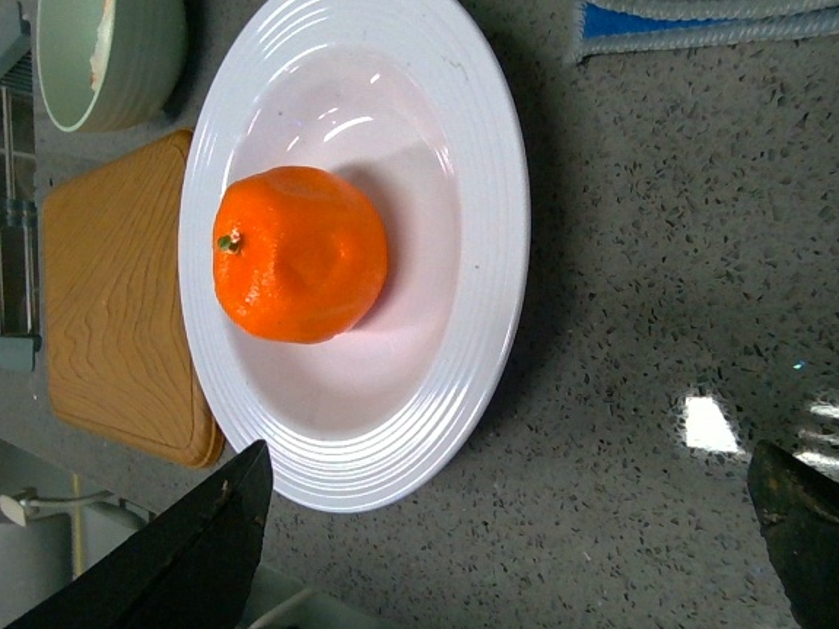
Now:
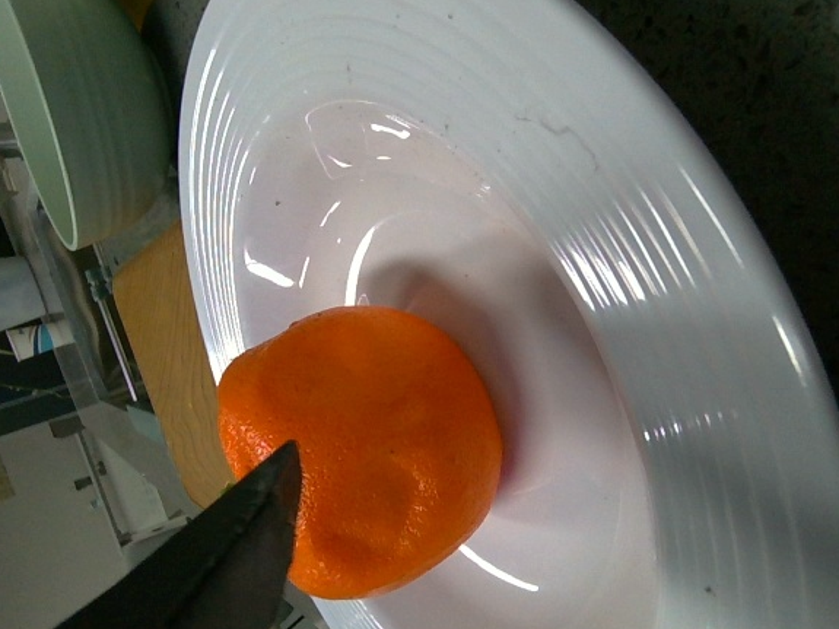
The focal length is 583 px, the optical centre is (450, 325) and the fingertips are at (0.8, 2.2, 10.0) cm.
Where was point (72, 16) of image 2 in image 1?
out of view
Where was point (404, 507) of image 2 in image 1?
[330, 265]
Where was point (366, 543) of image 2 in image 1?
[304, 279]
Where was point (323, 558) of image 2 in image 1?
[278, 275]
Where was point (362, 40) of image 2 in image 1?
[381, 18]
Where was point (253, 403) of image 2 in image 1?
[258, 188]
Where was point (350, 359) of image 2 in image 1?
[317, 184]
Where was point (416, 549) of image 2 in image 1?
[330, 293]
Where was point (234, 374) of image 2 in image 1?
[245, 179]
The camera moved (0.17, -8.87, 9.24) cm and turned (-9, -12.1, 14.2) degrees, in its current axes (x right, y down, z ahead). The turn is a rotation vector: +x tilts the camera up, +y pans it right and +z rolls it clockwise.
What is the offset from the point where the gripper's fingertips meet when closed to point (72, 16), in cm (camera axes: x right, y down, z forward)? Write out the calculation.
In image 1: out of view, so can't triangulate
Depth by eye ≈ 23.2 cm
Right of the camera ≈ -15.2 cm
Down from the camera ≈ -12.4 cm
From the fingertips = (right, down, depth) - fingertips = (-15.2, -12.4, 23.2) - (0.8, 2.2, 10.0) = (-16.0, -14.6, 13.2) cm
Between the fingers? no
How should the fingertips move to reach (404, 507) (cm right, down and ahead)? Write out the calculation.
In image 1: (330, 265)
Lens distortion: small
With the camera's turn undone = (330, 265) rotated by (9, 12.1, -14.2) degrees = (430, 190)
Parallax in y = 190 - 507 = -317 px
Pixels from centre = 190 - 325 = -135 px
Depth = (focal length * move down - pixels from centre * move ahead) / parallax = (583 * (-8.87) - (-135) * 9.24) / (-317) = (-5171.21 - (-1247.4)) / (-317) = -3923.81 / (-317) = 12.4 cm
Right of the camera = (x - centre x) * depth / focal length = (404 - 450) * 12.4 / 583 = -1.0 cm
Down from the camera = (y - centre y) * depth / focal length = (507 - 325) * 12.4 / 583 = 3.9 cm
From the fingertips = (right, down, depth) - fingertips = (-1.0, 3.9, 12.4) - (0.8, 2.2, 10.0) = (-1.8, 1.7, 2.4) cm
Between the fingers? no
